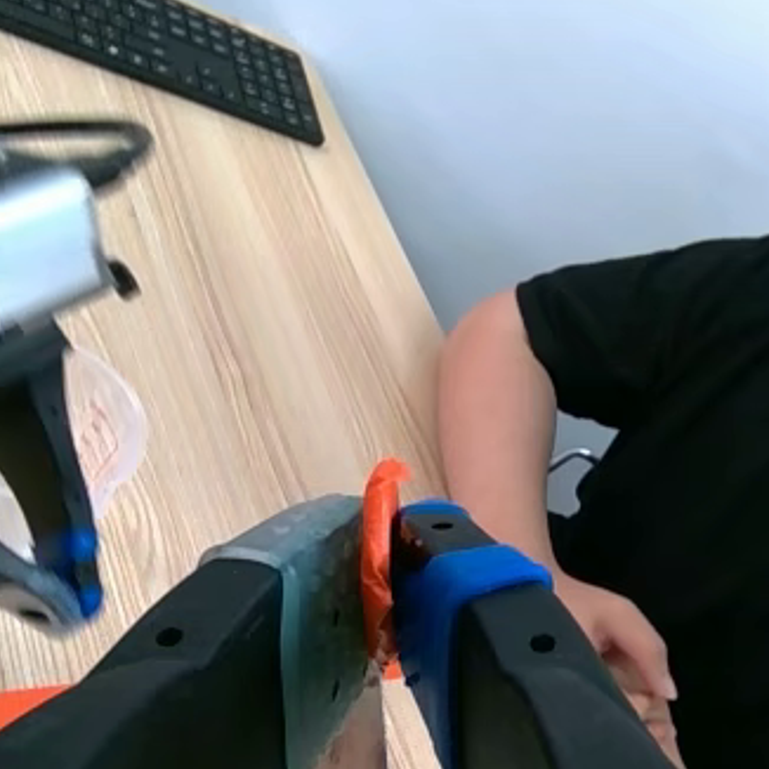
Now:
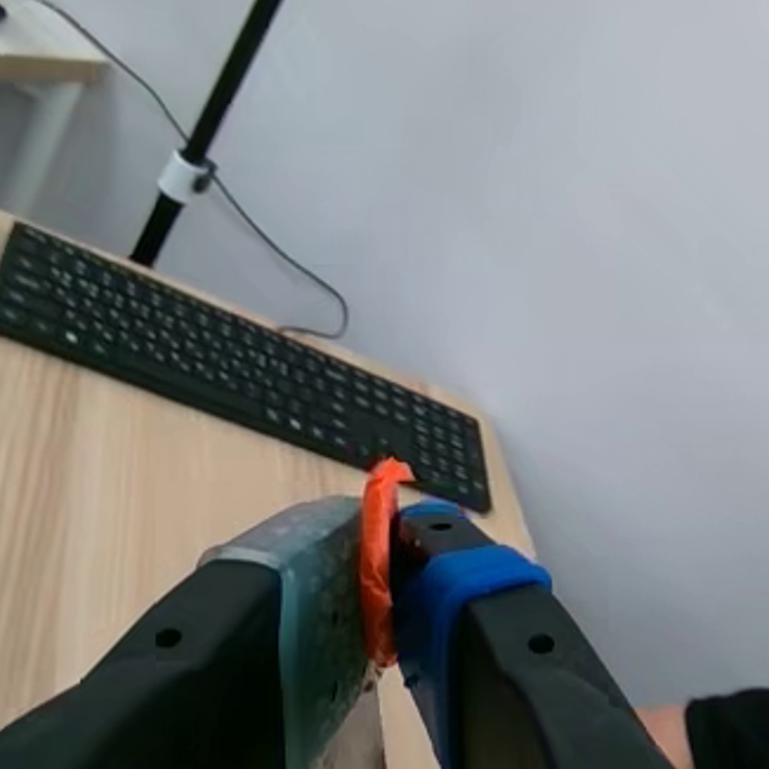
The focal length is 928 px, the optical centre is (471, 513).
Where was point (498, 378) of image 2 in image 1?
[313, 10]
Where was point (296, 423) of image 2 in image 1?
[113, 49]
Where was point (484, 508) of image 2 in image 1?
[317, 140]
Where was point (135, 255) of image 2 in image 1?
out of view
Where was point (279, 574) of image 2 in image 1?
on the gripper
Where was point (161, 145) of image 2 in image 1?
out of view
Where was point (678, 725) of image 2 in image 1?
[512, 297]
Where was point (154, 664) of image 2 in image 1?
on the gripper
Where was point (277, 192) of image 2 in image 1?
out of view
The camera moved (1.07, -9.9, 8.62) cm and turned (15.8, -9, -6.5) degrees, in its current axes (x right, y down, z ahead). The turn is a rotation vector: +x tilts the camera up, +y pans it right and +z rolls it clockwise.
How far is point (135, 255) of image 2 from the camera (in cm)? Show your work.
Match in image 1: out of view, so can't triangulate
Depth by eye ≈ 79.2 cm
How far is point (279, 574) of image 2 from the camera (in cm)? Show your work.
Match in image 1: it moves with the camera, so can't triangulate
Depth by eye ≈ 10.1 cm
